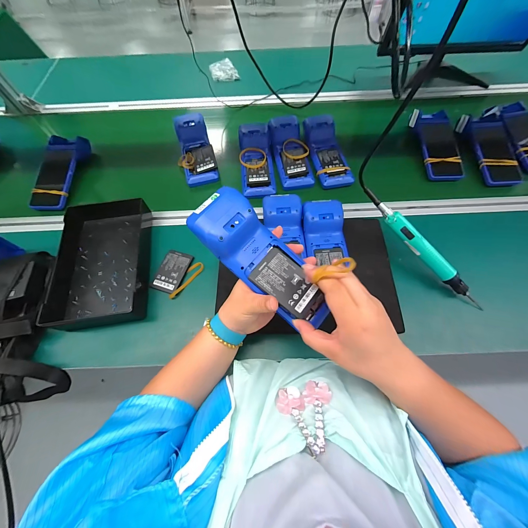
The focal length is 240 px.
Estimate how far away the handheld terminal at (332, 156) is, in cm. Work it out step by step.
Opposite edges: (313, 116), (340, 187)
Actual span ≈ 19.5 cm
Span in the image = √((340 − 313)² + (187 − 116)²) = 76 px
Depth = focal length × actual span ÷ span in the image = 240 × 19.5 ÷ 76 = 61.6 cm
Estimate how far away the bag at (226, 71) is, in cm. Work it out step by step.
Opposite edges: (211, 77), (236, 68)
Actual span ≈ 8.9 cm
Span in the image = √((236 − 211)² + (77 − 68)²) = 27 px
Depth = focal length × actual span ÷ span in the image = 240 × 8.9 ÷ 27 = 79.1 cm
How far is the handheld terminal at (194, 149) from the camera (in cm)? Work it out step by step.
Opposite edges: (185, 114), (203, 185)
Actual span ≈ 19.1 cm
Span in the image = √((203 − 185)² + (185 − 114)²) = 73 px
Depth = focal length × actual span ÷ span in the image = 240 × 19.1 ÷ 73 = 62.8 cm
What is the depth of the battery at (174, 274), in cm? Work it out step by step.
Opposite edges: (182, 252), (161, 291)
Actual span ≈ 9.0 cm
Span in the image = √((182 − 161)² + (291 − 252)²) = 44 px
Depth = focal length × actual span ÷ span in the image = 240 × 9.0 ÷ 44 = 49.1 cm
